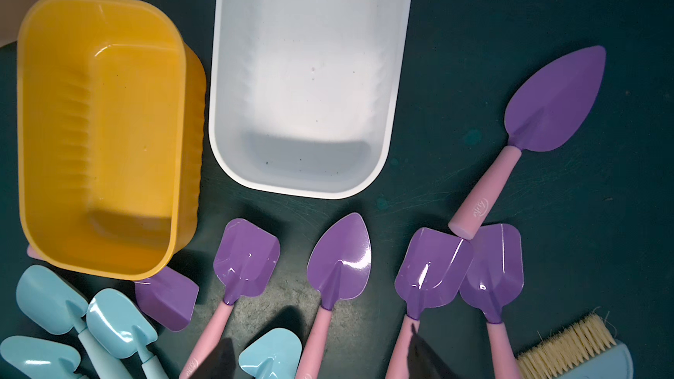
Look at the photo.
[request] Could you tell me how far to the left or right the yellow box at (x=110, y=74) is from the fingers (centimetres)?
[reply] left: 23.9
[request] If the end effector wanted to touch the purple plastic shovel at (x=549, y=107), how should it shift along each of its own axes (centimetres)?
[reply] right: 23.8, then up: 5.7, then forward: 22.3
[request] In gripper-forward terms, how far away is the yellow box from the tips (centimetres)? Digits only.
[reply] 26.8
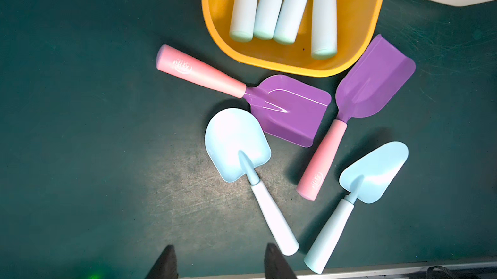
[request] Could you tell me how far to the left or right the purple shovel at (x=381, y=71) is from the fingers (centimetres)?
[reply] right: 20.2
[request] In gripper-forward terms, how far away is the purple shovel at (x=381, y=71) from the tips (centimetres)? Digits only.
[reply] 20.4
